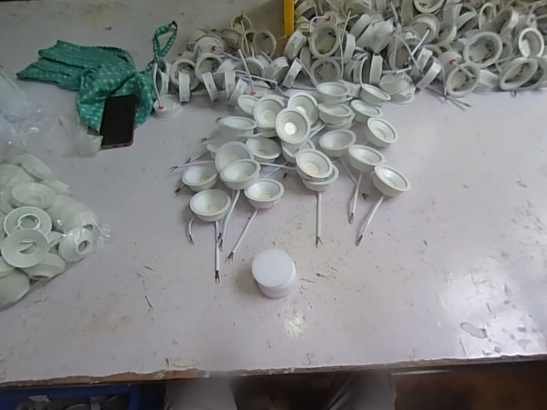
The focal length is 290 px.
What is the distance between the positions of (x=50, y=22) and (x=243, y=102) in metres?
0.81

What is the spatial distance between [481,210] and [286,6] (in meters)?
0.60

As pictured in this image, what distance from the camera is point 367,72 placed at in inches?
27.33

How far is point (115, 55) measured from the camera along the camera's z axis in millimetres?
807

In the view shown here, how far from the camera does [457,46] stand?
70.5cm

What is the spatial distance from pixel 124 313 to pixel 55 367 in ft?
0.37

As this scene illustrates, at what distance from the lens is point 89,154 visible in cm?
64.7

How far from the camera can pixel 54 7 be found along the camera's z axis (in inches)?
39.76

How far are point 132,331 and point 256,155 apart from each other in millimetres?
366

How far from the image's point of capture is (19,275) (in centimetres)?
46.6

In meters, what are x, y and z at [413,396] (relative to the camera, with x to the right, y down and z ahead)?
(0.499, 0.684, 1.049)

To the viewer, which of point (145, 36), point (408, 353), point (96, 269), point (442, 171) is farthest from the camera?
point (145, 36)

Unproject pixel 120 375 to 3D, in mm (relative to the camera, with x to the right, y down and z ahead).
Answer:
(-220, 245, 422)

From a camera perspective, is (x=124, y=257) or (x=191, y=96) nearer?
(x=124, y=257)

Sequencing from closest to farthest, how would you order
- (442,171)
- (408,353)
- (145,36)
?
(408,353)
(442,171)
(145,36)

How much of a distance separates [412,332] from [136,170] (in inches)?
23.56

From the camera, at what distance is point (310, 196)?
0.57 m

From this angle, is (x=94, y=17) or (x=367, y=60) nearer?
(x=367, y=60)

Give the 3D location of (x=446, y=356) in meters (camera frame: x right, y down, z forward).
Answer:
(0.240, 0.211, 0.408)

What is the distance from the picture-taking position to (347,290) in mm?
466

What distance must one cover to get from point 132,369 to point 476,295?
519mm

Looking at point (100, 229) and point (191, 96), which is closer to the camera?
point (100, 229)

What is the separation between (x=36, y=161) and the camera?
21.61 inches
